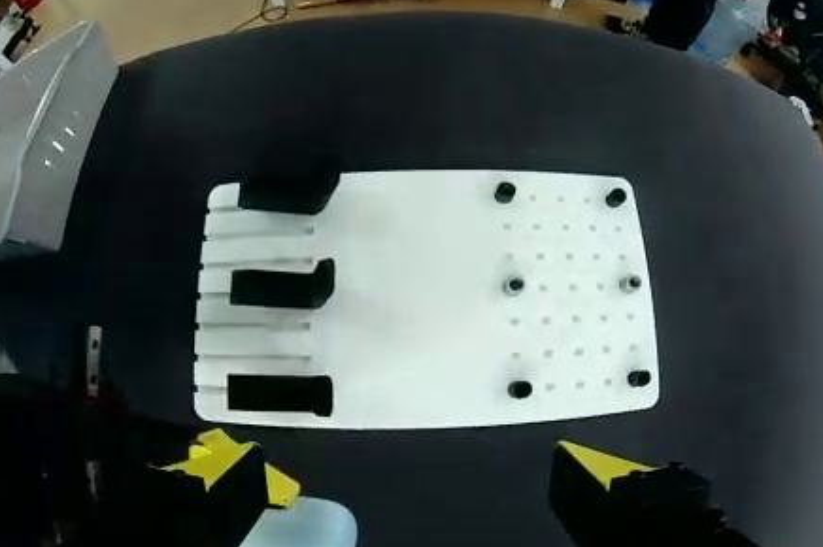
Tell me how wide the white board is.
15.6 cm, roughly.
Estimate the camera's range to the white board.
Around 22.7 cm.
